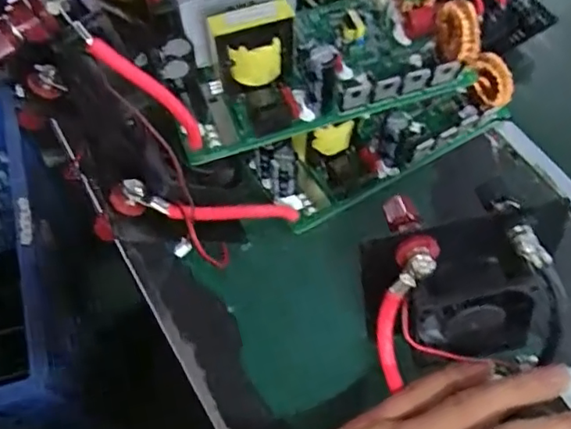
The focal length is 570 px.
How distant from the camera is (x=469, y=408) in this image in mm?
264

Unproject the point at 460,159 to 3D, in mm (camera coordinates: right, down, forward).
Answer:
(123, -38, 399)

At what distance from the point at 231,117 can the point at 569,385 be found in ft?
0.780

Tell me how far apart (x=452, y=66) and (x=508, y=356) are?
0.556ft

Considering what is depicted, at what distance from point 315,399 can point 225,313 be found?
7.3 cm

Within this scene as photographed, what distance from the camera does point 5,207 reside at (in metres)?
1.077

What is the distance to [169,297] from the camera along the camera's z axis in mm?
351

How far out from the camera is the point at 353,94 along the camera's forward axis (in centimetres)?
33.0

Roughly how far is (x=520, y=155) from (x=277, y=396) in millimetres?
251

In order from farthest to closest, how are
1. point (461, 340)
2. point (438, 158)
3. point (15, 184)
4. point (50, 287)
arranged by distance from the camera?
point (15, 184), point (50, 287), point (438, 158), point (461, 340)

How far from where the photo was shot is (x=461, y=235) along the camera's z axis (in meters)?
0.261

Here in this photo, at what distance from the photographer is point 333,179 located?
0.387 m

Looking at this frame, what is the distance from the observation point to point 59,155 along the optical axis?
3.201 ft

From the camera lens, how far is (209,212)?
32.9cm

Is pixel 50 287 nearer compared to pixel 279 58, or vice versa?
pixel 279 58

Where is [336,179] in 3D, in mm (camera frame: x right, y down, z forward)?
(35, -24, 385)

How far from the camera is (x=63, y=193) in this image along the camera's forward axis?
3.556 feet

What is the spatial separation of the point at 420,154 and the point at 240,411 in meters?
0.200

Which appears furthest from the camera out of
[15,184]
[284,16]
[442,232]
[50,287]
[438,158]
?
[15,184]

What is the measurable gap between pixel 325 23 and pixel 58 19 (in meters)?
0.182

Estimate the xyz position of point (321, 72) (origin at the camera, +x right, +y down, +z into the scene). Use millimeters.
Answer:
(20, -77, 313)

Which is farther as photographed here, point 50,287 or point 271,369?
point 50,287

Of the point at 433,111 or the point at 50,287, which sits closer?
the point at 433,111
